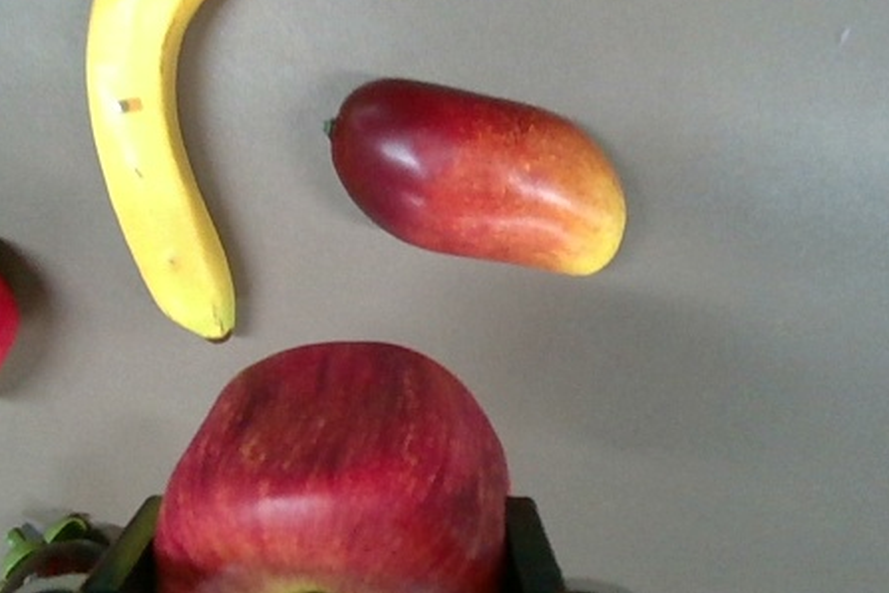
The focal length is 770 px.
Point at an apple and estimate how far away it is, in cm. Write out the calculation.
Position in the image: (329, 536)
Opposite edges: (156, 538), (504, 538)
Size in pixels = 504 - 156 = 348 px
Actual size ~ 6.2 cm
Depth = focal length * actual size / size in pixels = 770 * 6.2 / 348 = 13.7 cm
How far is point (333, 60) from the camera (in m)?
0.33
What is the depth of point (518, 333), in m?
0.35
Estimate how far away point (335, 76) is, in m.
0.33
